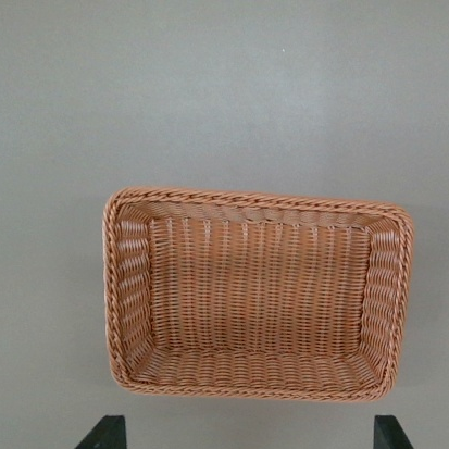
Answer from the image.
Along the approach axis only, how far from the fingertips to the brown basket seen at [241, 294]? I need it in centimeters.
37.3 cm
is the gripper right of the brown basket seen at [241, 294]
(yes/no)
yes
